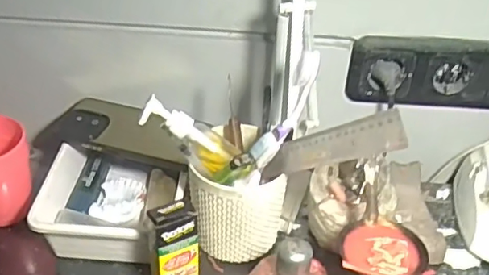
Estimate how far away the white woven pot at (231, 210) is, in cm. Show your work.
Endpoints: (190, 159), (266, 253)
Physical span ~ 12.1 cm
Apparent span = sqrt((266 - 190)**2 + (253 - 159)**2) = 121 px
Focal length ~ 560 px
Distance from the camera = focal length * physical span / apparent span = 560 * 12.1 / 121 = 56.0 cm
